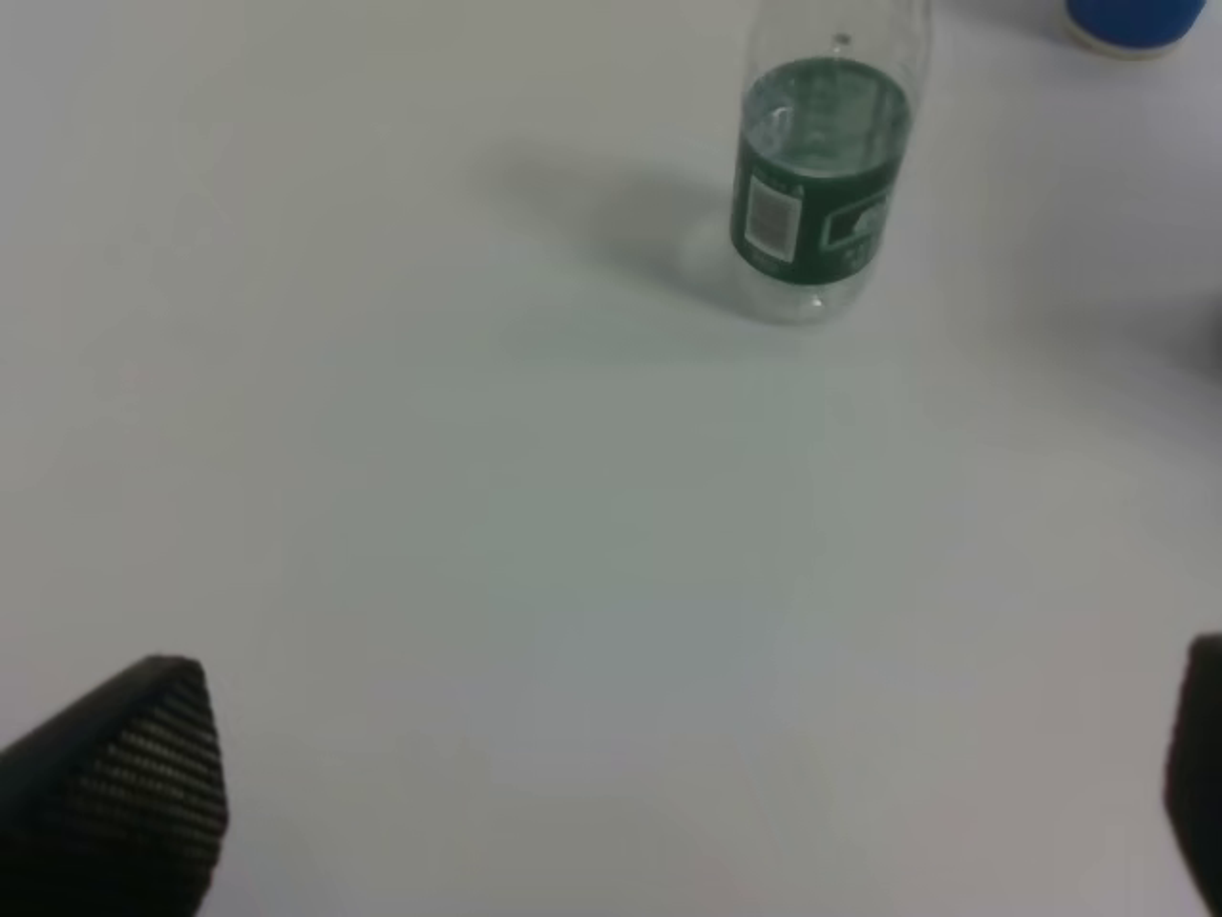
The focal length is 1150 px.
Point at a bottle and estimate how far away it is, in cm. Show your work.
Pixel: (821, 182)
Endpoints: (739, 126), (896, 175)
Span in the image = sqrt((896 - 739)**2 + (175 - 126)**2) = 164 px
True span ~ 5.5 cm
Depth = focal length * true span / span in the image = 1150 * 5.5 / 164 = 38.6 cm
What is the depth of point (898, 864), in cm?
32.0
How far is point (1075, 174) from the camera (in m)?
0.492
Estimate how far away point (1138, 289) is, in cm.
45.2
